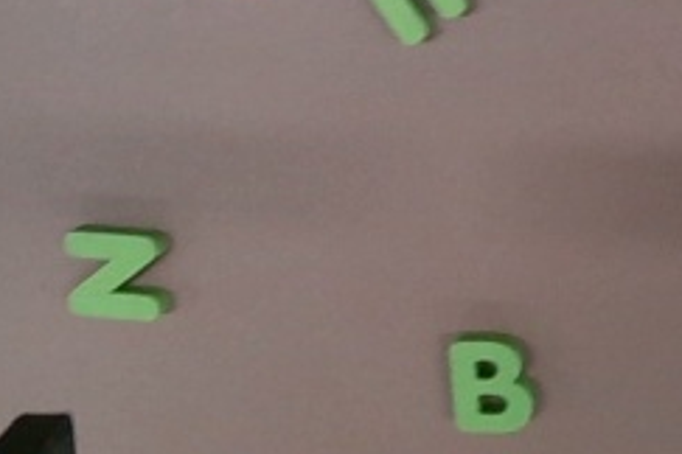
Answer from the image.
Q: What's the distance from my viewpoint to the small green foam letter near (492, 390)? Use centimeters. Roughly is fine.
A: 34
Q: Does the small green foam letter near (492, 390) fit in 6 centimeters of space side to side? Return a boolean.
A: True
